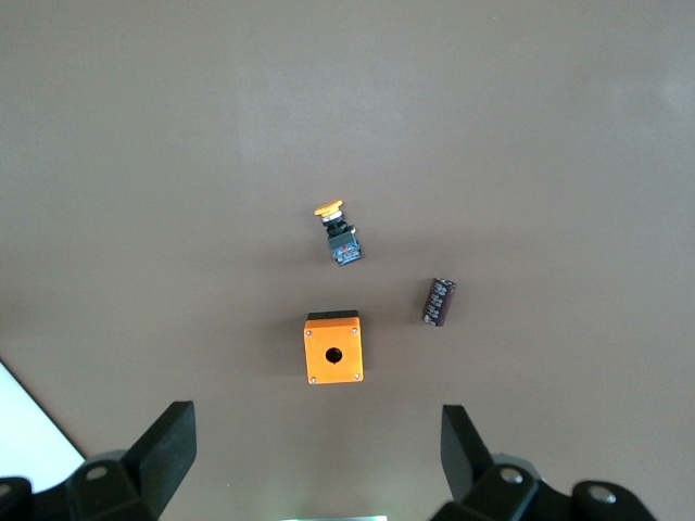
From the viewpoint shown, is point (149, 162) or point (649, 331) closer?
point (149, 162)

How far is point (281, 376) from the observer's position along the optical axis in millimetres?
614

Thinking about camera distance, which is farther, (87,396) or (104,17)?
(87,396)

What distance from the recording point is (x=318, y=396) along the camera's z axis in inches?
24.50

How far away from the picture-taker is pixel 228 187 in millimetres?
552

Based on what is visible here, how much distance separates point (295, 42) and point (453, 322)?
1.393 feet

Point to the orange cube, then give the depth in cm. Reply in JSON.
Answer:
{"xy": [332, 350], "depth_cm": 55.5}

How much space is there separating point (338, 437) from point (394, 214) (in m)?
0.35

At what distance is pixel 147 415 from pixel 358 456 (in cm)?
32.6

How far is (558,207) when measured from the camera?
0.56m

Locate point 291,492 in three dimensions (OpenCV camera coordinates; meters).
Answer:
(-0.093, 0.364, 0.660)

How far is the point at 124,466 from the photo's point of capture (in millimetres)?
112

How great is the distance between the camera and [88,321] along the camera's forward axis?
59.0 centimetres

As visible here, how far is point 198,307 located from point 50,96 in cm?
32.4

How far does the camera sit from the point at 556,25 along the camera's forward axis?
0.51 meters

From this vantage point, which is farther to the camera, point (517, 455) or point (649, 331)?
point (517, 455)

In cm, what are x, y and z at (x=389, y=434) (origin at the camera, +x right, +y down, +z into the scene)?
(5.9, 26.3, 63.9)

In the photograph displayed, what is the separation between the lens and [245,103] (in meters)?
0.53
